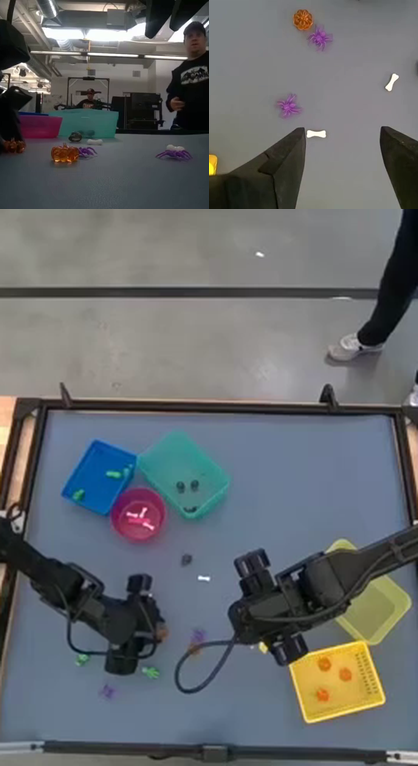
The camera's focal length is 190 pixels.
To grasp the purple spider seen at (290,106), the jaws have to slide left.
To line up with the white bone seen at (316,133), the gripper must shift left.
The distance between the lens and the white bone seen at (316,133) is 9.8in.
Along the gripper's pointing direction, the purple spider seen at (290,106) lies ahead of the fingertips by 5.1in.
